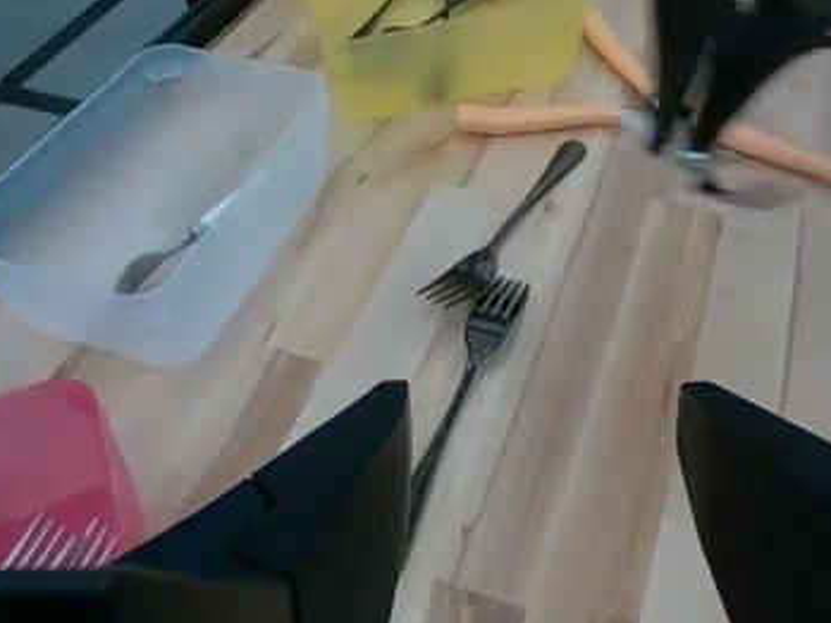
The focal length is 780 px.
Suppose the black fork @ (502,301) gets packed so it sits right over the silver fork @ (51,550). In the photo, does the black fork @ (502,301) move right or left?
Left.
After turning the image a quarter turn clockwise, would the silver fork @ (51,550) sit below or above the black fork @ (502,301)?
Above.
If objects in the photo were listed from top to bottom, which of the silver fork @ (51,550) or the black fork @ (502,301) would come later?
The silver fork.
